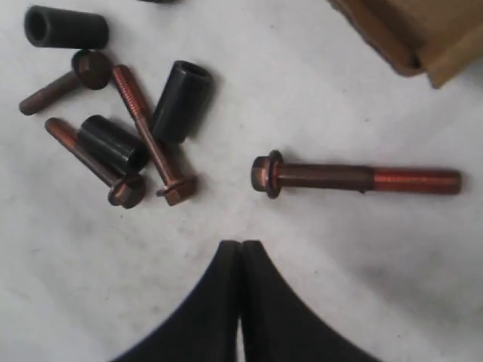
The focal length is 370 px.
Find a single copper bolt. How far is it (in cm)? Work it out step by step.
Position in the image: (354, 178)
Opposite edges: (250, 174), (461, 174)
Span in pixels = 461 - 250 = 211 px
Real span: about 7.7 cm
Distance from the camera = focal length * real span / span in pixels = 370 * 7.7 / 211 = 13.5 cm
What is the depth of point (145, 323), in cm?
22.8
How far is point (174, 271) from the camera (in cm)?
20.8
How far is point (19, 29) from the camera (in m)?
0.227
